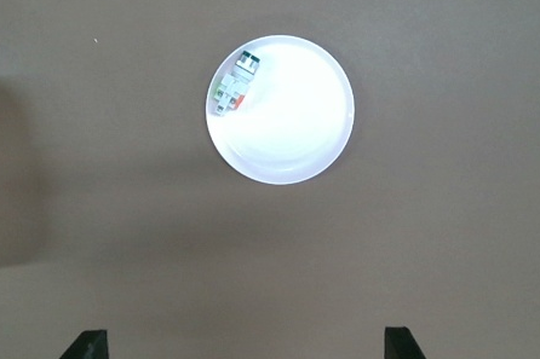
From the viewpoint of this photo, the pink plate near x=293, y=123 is 60 cm away.
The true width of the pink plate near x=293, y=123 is 19 cm.
